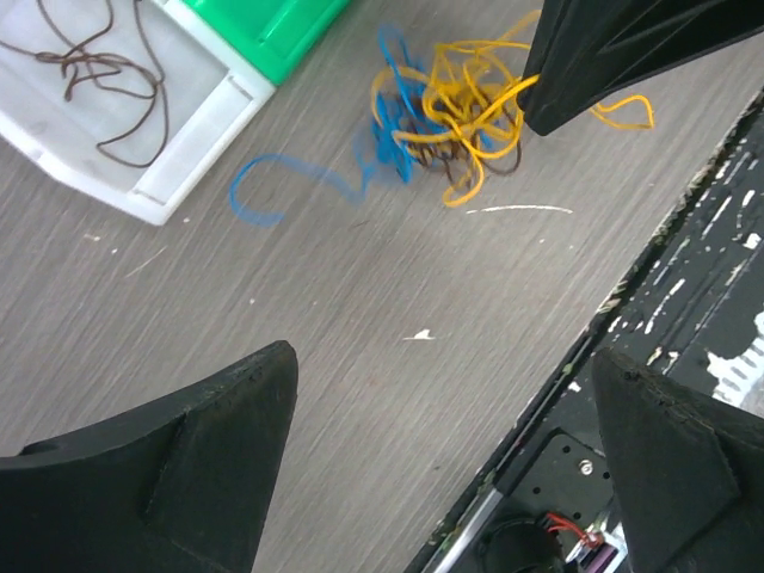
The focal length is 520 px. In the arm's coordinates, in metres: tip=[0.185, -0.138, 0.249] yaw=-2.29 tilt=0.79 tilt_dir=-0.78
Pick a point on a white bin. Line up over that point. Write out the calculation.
White bin: at (10, 86)
Where the gripper would land: (429, 285)
Error right in the image ≈ -0.257 m
Error up in the image ≈ 0.128 m
Image right, in the arm's axes = (cos(yaw), sin(yaw)) = (cos(-2.29), sin(-2.29)) = (-0.659, -0.752)
Image up, in the arm's axes = (-sin(yaw), cos(yaw)) = (0.752, -0.659)
Move = error right · image right + error up · image up = -0.257 · (-0.659, -0.752) + 0.128 · (0.752, -0.659) = (0.266, 0.109) m
New position = tip + move = (0.185, -0.138) + (0.266, 0.109) = (0.451, -0.029) m
Length of the move = √(0.266² + 0.109²) = 0.287 m
Lined up before moving (within 0.02 m)? 0.287 ≥ 0.02, so no
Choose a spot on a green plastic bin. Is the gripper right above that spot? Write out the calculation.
Green plastic bin: at (270, 29)
Where the gripper would land: (429, 285)
Error right in the image ≈ -0.098 m
Error up in the image ≈ 0.162 m
Image right, in the arm's axes = (cos(yaw), sin(yaw)) = (cos(-2.29), sin(-2.29)) = (-0.659, -0.752)
Image up, in the arm's axes = (-sin(yaw), cos(yaw)) = (0.752, -0.659)
Move = error right · image right + error up · image up = -0.098 · (-0.659, -0.752) + 0.162 · (0.752, -0.659) = (0.186, -0.033) m
New position = tip + move = (0.185, -0.138) + (0.186, -0.033) = (0.371, -0.171) m
Length of the move = √(0.186² + (-0.033)²) = 0.189 m
Lined up (within 0.02 m)? 0.189 ≥ 0.02, so no
